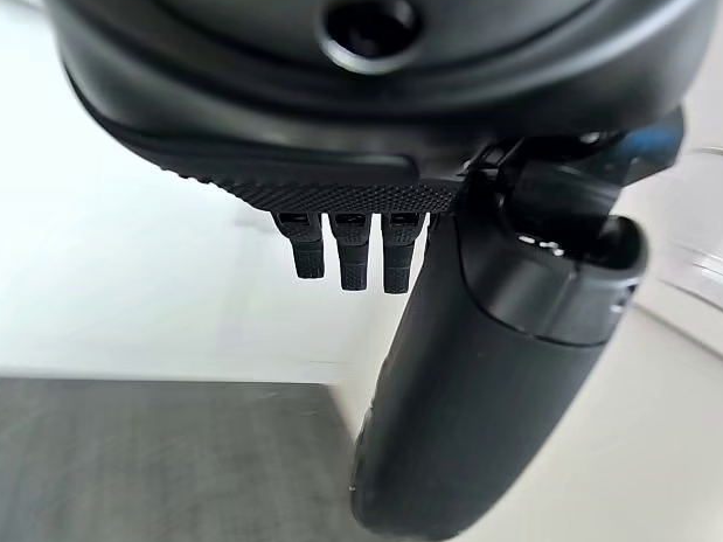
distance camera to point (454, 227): 6.5 centimeters.
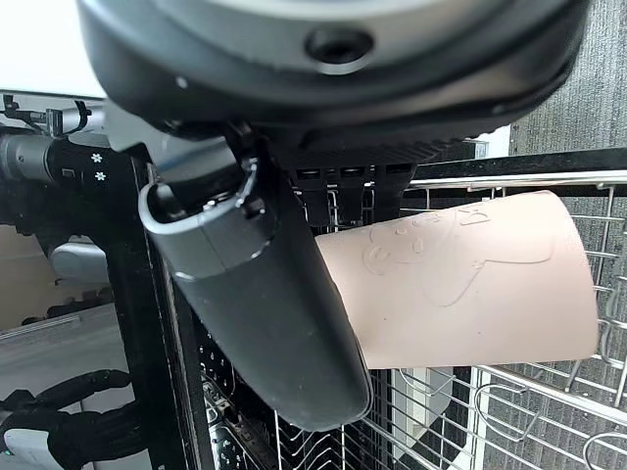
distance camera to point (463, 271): 10.2 centimeters.
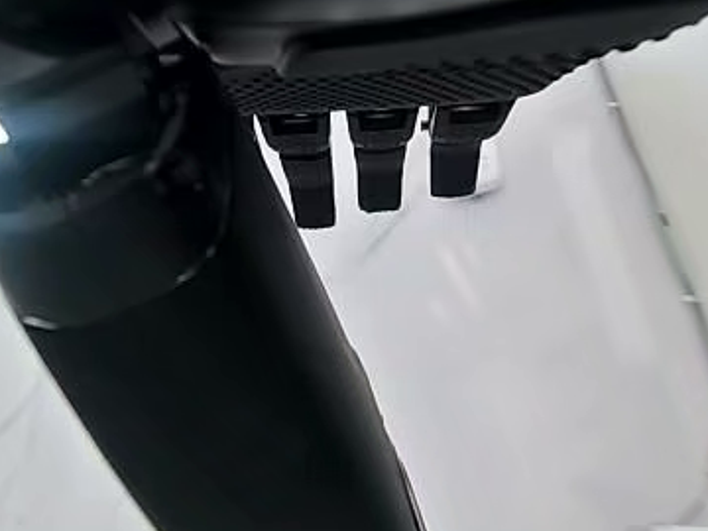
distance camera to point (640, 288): 58.7 centimeters.
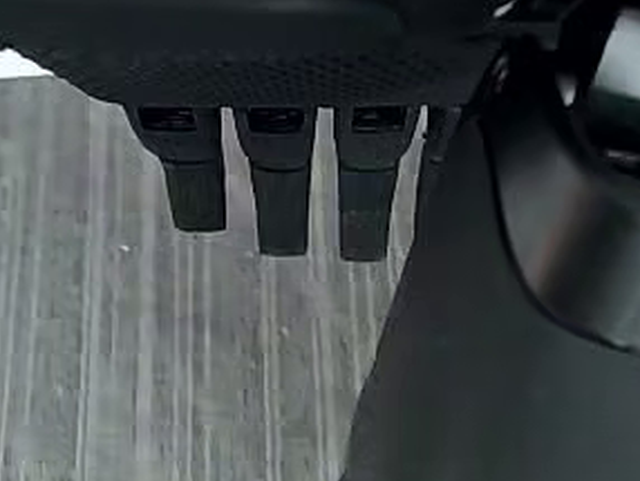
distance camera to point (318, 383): 54.9 centimeters.
